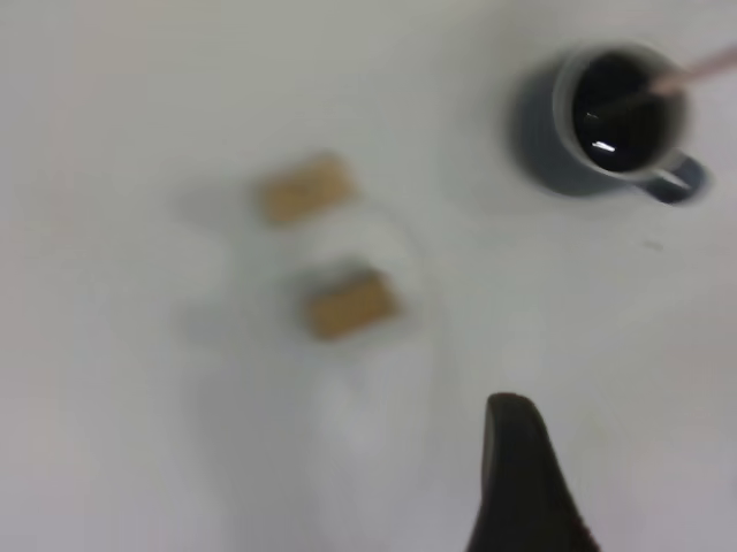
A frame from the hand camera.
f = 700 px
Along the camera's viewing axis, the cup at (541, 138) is 49 centimetres out.
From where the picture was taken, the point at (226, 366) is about 51 centimetres away.
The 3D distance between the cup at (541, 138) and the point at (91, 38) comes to 32 centimetres.
